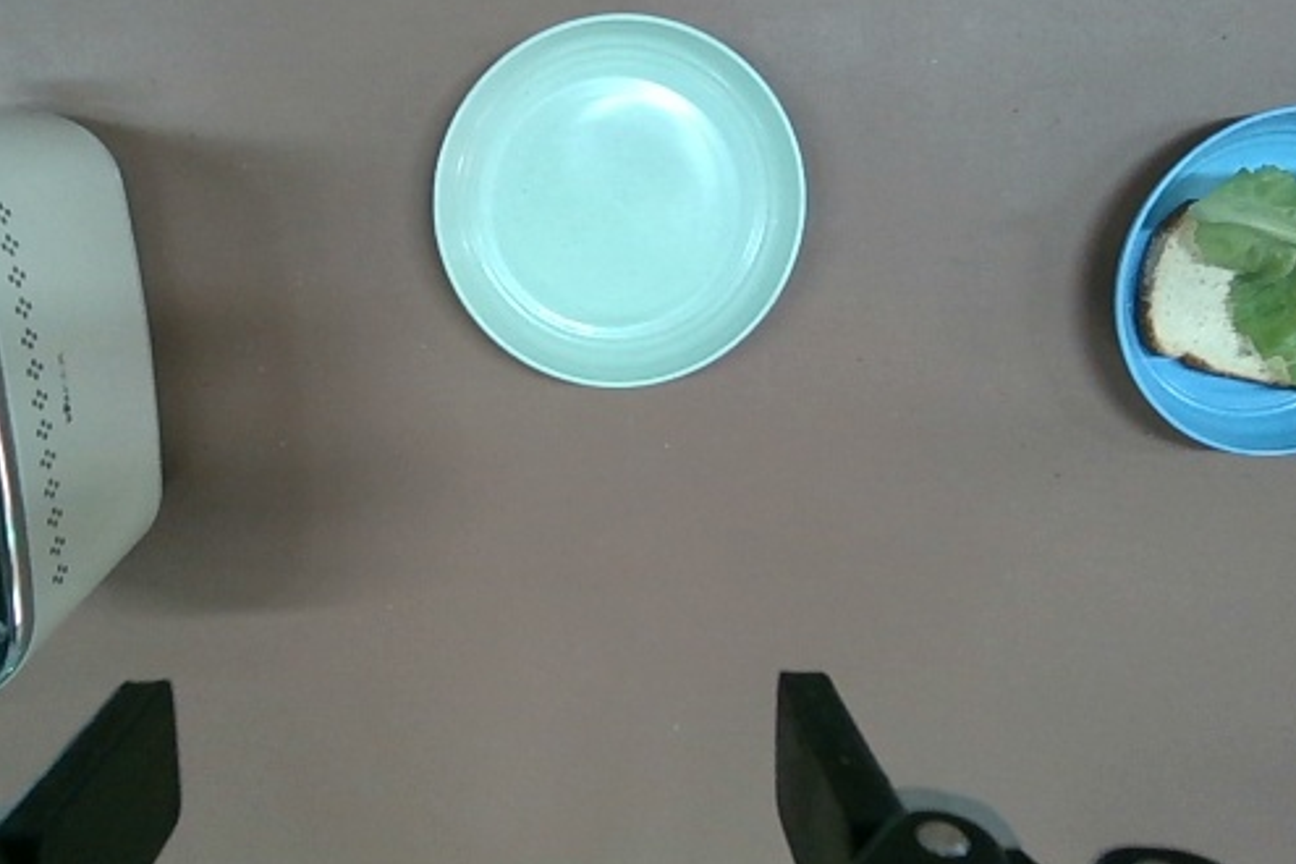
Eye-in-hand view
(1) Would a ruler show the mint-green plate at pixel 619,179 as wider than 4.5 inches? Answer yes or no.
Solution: Yes
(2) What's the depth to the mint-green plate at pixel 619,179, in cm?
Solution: 55.7
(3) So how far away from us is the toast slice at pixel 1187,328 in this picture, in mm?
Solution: 571
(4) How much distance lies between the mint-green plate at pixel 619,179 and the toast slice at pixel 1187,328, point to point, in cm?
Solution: 33.4
